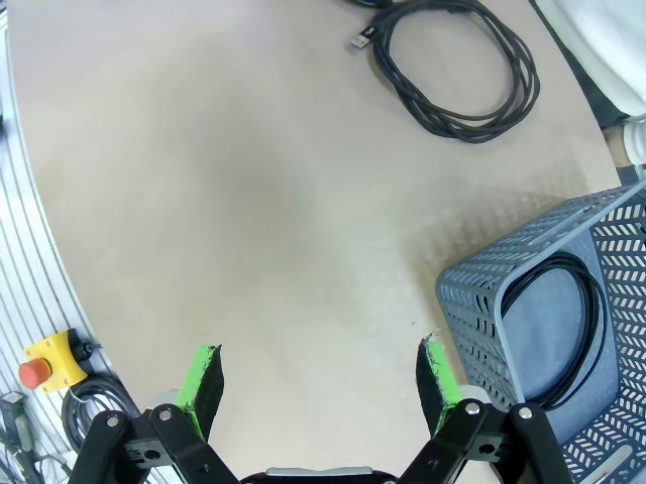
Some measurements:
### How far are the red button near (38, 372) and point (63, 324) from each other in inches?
Approx. 3.9 in.

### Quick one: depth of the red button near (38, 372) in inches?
Approx. 13.8 in.

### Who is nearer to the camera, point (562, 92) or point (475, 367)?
Point (475, 367).

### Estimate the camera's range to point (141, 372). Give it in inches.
Approx. 12.0 in.

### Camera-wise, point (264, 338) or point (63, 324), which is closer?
Point (264, 338).

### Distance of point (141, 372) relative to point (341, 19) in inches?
Approx. 15.3 in.

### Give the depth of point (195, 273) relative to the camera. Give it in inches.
Approx. 12.0 in.

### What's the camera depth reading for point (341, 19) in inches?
Approx. 12.1 in.

